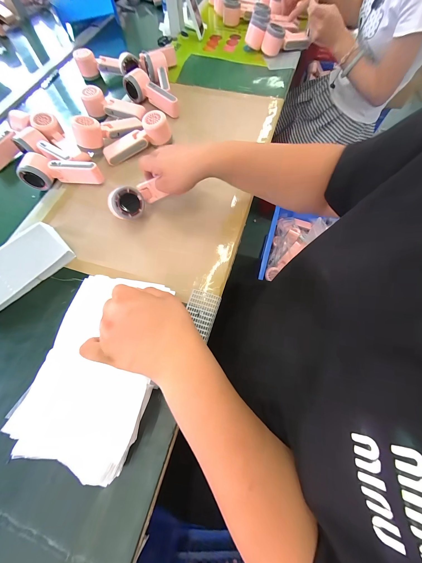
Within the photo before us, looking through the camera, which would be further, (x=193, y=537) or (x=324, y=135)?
(x=324, y=135)

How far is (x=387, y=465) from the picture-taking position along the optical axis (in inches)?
5.74

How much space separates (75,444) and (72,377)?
2.98 inches

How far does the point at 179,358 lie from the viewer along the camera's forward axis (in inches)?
8.45

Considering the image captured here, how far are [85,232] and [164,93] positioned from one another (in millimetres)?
415

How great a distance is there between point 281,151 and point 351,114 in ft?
2.208

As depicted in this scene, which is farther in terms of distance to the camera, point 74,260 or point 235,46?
point 235,46

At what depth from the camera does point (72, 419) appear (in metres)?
0.261

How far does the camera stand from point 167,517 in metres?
0.541

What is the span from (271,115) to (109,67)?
0.518 metres

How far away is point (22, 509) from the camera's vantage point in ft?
0.873

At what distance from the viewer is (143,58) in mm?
596

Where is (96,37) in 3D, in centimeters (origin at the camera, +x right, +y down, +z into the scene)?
(-44.1, -93.9, 80.5)

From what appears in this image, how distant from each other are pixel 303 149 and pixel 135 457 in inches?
21.58

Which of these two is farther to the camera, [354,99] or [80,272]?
[354,99]

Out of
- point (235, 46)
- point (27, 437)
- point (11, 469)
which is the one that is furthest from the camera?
point (235, 46)

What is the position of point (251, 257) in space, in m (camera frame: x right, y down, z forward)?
(0.238, -0.141, 1.233)

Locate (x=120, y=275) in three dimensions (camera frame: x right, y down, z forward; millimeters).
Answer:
(-168, -12, 390)

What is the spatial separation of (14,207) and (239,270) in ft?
3.106

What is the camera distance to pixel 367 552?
0.147m

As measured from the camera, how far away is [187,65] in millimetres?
633

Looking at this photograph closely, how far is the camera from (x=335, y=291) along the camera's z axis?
24.2 cm

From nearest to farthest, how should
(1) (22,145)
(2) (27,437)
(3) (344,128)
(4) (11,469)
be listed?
(2) (27,437) < (4) (11,469) < (1) (22,145) < (3) (344,128)
